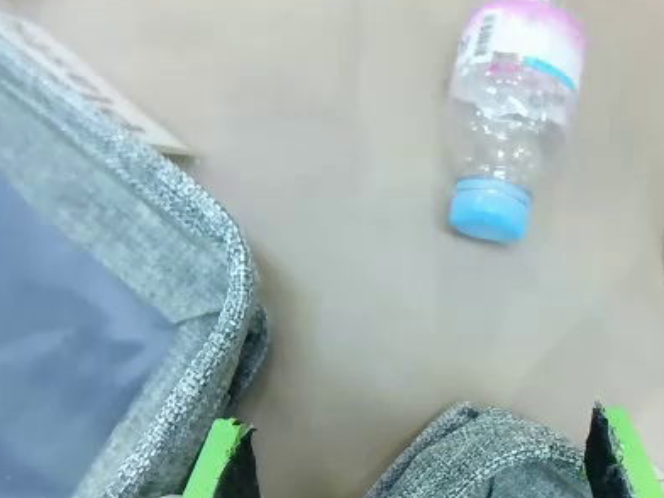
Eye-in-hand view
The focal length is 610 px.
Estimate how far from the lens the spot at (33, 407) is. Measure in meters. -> approx. 0.244 metres
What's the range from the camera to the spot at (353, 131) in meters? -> approx. 0.275 metres
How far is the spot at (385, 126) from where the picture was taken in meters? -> approx. 0.276 metres
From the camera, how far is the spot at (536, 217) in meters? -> approx. 0.272 metres
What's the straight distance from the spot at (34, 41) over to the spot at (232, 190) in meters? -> approx. 0.120 metres
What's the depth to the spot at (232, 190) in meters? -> approx. 0.268 metres
